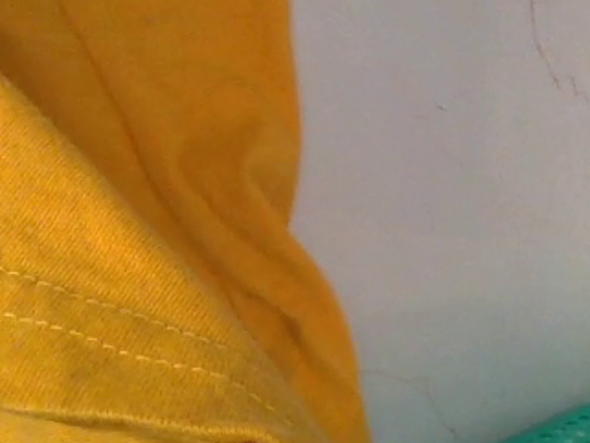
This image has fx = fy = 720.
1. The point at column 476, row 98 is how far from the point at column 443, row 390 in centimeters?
13.6
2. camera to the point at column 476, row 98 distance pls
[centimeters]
32.5
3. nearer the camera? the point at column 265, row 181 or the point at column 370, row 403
point at column 265, row 181
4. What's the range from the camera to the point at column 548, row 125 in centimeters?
35.3
